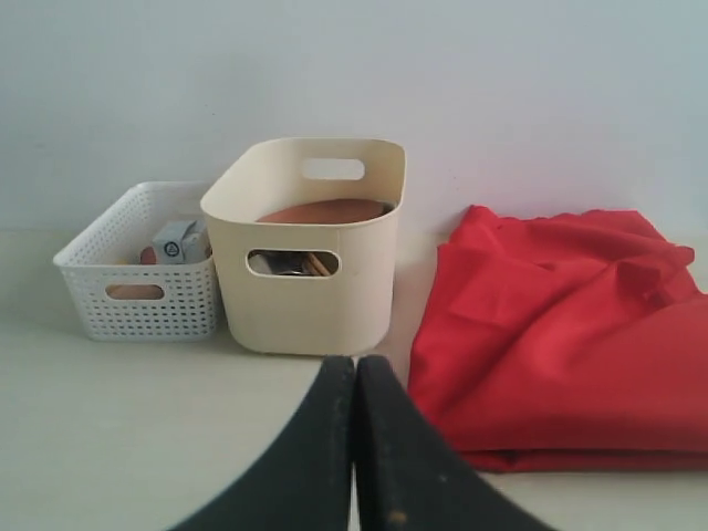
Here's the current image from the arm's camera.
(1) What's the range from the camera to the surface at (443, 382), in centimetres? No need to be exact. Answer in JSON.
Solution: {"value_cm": 44}
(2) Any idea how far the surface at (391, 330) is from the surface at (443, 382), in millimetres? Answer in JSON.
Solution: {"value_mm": 115}
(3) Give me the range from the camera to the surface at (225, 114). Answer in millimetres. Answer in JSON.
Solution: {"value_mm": 683}
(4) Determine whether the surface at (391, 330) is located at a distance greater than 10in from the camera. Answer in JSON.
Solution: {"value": true}
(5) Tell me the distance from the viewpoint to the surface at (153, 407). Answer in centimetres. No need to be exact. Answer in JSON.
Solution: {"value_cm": 45}
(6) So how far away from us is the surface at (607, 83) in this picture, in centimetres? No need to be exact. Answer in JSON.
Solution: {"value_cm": 63}
